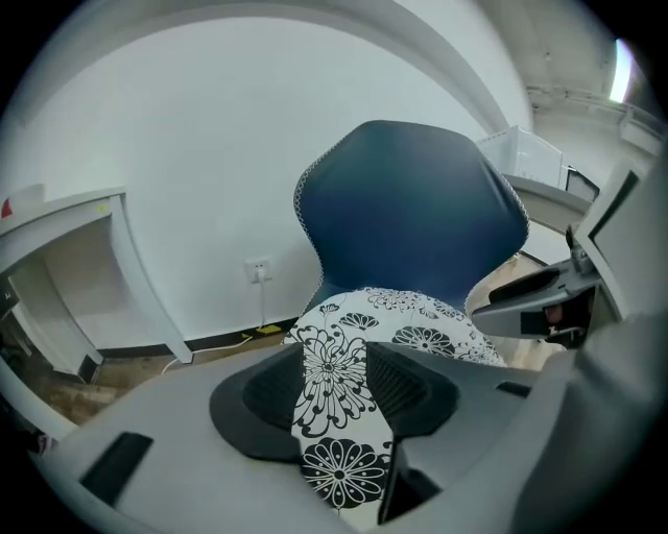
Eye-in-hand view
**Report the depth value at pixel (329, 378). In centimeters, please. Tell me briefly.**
The range from the camera to pixel (329, 378) is 16.7 cm.

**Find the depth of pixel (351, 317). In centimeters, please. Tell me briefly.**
The distance between the lens and pixel (351, 317) is 24.5 cm.

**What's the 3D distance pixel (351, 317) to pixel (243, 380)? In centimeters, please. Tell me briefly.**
Going straight from pixel (351, 317) to pixel (243, 380) covers 21.2 cm.

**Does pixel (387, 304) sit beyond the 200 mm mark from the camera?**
yes

